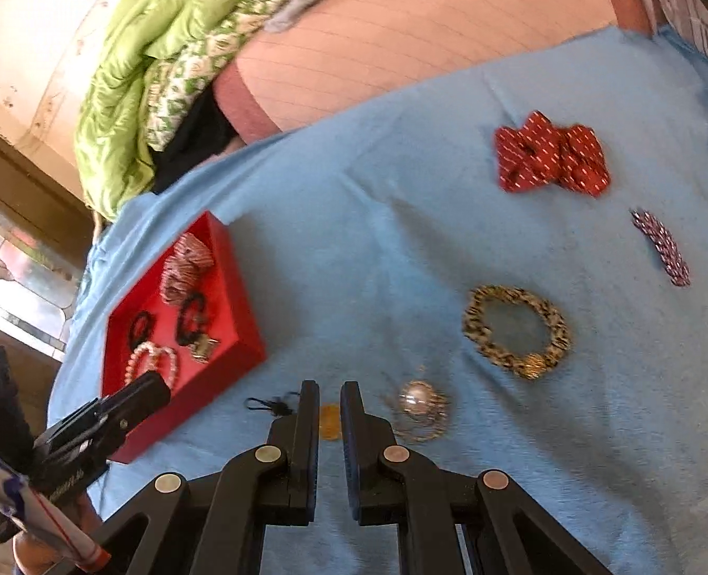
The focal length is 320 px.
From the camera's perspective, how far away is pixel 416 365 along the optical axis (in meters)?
0.19

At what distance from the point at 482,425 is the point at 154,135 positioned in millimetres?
741

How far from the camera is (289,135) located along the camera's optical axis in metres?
0.49

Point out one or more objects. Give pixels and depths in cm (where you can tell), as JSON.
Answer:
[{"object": "red bow", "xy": [552, 158], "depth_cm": 17.8}, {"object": "red tray", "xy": [231, 306], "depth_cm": 25.5}, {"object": "leopard-print ring", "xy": [531, 365]}, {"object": "pearl brooch", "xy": [417, 404], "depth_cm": 17.5}, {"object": "purple clip", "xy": [663, 248]}, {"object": "thin black tie", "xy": [268, 406]}]

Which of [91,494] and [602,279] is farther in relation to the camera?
[91,494]

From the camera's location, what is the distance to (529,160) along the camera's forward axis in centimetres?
19.0

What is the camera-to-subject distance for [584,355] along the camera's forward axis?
143 mm

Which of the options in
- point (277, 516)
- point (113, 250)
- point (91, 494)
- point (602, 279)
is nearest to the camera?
point (277, 516)

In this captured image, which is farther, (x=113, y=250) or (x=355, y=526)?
(x=113, y=250)

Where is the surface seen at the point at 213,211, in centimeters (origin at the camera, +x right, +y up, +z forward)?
(-21.3, 12.0, 45.3)

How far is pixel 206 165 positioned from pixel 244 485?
0.60 m

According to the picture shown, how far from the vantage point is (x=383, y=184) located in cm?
29.2

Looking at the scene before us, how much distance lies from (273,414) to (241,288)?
13.5 centimetres

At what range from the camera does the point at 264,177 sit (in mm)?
427

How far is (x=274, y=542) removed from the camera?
0.518ft

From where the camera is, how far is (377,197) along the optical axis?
0.936 feet

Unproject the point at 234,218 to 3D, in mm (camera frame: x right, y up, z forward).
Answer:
(-157, 93, 402)

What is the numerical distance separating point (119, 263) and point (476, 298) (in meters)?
0.64
